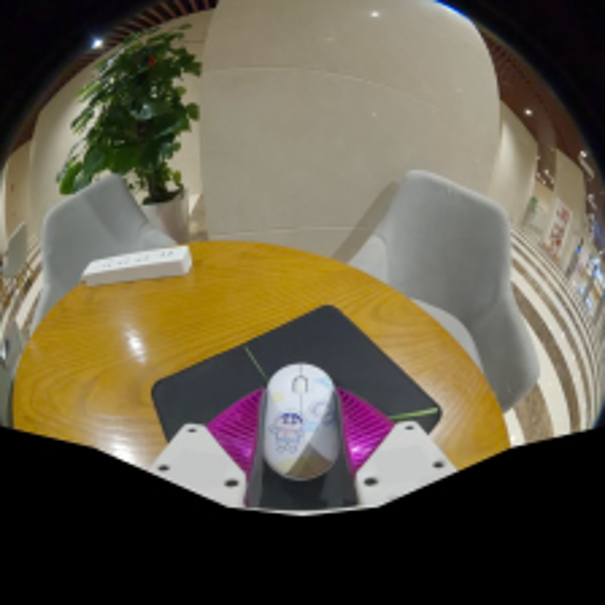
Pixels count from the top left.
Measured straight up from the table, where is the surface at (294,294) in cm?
0.0 cm
